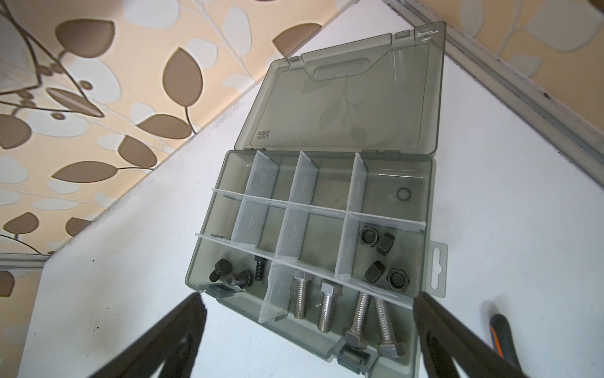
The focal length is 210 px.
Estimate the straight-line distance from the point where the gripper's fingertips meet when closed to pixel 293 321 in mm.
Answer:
192

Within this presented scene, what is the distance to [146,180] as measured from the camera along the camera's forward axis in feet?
1.72

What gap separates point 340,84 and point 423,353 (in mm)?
331

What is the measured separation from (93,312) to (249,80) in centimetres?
57.4

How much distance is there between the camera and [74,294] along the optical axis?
510 millimetres

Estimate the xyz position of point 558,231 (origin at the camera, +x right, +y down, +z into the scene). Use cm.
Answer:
(22.1, 4.0, 18.7)

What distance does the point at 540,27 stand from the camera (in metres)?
0.23

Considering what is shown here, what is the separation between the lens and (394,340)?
0.20 meters

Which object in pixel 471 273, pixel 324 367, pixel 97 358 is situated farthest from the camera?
pixel 97 358

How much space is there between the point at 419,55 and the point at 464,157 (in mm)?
152

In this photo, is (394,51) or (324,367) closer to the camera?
(324,367)

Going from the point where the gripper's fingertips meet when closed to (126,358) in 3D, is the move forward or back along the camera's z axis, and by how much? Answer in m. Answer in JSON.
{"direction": "back", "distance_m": 0.036}

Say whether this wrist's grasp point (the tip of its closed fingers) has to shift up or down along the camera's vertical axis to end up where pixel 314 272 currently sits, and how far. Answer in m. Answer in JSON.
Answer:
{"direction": "down", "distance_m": 0.032}

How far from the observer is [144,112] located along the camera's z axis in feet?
1.44

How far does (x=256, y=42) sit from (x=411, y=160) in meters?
0.37

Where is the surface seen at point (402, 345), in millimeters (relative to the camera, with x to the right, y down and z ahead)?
(87, 141, 197)

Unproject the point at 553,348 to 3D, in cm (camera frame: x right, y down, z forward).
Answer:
(19.5, 12.3, 16.9)

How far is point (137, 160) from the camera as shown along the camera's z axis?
1.695 feet

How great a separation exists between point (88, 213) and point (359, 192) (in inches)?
28.98

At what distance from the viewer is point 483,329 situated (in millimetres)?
189

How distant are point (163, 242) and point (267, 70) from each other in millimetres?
397

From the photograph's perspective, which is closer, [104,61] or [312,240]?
[312,240]

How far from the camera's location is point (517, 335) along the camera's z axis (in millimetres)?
179

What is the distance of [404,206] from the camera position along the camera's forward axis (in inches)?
9.67

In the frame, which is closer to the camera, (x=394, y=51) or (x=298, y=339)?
(x=298, y=339)

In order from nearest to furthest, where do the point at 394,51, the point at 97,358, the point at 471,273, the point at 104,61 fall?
the point at 471,273, the point at 394,51, the point at 104,61, the point at 97,358

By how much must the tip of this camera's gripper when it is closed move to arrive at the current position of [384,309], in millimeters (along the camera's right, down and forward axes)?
(76, 67, 117)
